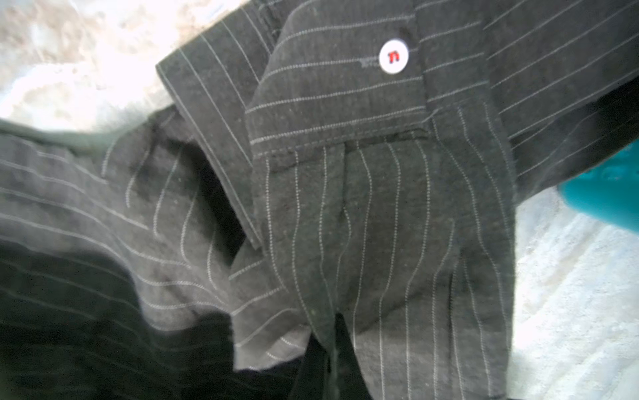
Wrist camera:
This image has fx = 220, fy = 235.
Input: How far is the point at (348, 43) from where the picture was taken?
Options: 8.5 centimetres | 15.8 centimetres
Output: 8.5 centimetres
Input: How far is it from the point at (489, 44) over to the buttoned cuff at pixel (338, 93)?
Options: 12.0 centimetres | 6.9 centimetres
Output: 6.9 centimetres
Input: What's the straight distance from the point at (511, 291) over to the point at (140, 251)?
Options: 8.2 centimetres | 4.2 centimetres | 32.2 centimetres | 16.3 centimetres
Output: 16.3 centimetres
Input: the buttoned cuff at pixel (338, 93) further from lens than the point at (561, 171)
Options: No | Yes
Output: No
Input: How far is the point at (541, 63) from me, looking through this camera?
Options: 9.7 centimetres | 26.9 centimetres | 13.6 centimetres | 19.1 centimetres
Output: 9.7 centimetres
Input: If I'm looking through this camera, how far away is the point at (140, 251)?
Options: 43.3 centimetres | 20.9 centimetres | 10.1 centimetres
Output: 10.1 centimetres
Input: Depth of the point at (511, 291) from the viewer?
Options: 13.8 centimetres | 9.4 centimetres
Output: 9.4 centimetres
